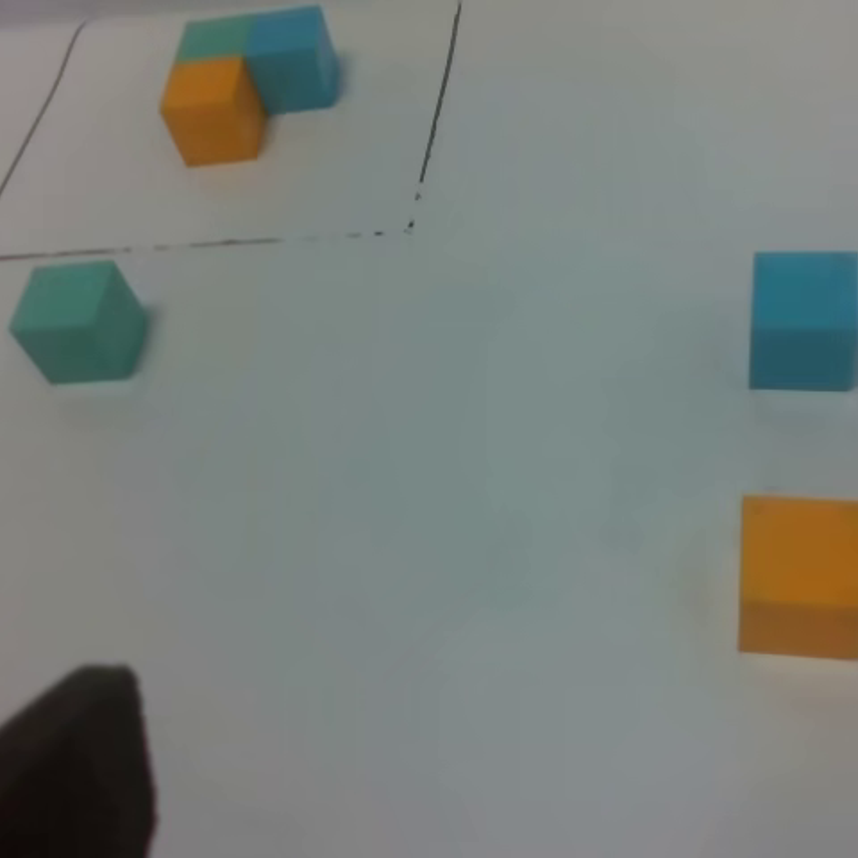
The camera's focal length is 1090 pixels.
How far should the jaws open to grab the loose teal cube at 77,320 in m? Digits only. 0.060
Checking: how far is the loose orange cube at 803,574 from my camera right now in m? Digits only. 0.354
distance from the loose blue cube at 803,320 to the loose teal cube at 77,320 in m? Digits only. 0.303
